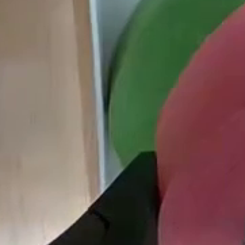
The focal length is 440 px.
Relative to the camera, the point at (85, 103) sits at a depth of 0.18 m.
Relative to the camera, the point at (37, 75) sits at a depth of 0.17 m.
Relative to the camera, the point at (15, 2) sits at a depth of 0.16 m.
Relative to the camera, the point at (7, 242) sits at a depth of 0.21 m.
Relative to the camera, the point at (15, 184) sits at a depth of 0.20 m.
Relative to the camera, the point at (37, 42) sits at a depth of 0.17 m.
